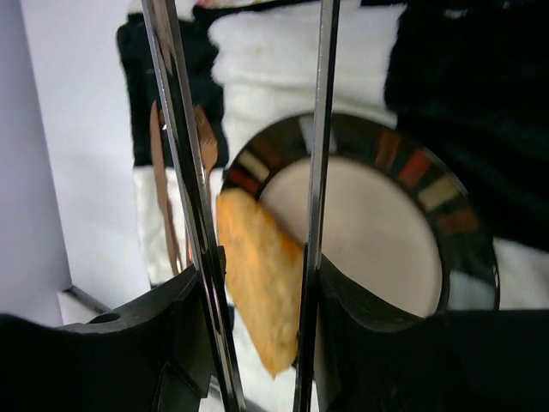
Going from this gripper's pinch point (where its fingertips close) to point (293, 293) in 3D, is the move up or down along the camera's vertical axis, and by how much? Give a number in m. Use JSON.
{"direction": "down", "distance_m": 0.041}

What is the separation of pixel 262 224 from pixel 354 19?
0.481ft

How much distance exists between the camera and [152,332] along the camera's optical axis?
0.061 metres

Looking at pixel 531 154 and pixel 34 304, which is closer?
pixel 531 154

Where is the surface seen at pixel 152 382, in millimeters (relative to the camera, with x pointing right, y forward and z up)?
(-22, 61, -31)

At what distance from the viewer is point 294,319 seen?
252 mm

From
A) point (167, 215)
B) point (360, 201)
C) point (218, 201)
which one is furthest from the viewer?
point (167, 215)

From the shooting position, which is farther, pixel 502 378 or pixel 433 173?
pixel 433 173

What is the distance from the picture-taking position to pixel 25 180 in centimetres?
61.2

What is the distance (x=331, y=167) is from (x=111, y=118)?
1.060ft

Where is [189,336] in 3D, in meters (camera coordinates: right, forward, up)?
(-0.021, 0.083, -0.032)

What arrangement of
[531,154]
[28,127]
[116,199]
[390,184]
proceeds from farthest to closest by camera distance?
[28,127]
[116,199]
[390,184]
[531,154]

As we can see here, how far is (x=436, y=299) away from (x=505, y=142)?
0.344 ft

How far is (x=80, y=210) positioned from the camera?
547mm

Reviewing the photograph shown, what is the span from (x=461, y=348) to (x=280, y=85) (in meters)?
0.245

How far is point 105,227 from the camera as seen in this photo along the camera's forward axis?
50.7 centimetres

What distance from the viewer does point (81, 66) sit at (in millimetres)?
450

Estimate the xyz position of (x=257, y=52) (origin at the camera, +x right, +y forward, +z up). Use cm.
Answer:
(-1.4, 25.2, 11.6)

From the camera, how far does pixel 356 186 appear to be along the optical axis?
23.7 centimetres

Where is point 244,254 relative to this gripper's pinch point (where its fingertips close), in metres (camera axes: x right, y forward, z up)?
(-0.019, 0.104, -0.015)

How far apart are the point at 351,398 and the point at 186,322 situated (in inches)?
1.58

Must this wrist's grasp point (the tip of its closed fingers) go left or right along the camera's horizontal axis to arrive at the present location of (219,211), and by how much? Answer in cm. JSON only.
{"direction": "left", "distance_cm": 3.9}

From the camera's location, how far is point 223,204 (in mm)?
255

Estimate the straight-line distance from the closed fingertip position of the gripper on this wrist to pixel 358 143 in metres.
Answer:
0.109

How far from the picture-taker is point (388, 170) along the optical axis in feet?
0.702

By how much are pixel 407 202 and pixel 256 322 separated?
14.8 centimetres

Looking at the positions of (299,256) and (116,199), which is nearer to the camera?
(299,256)
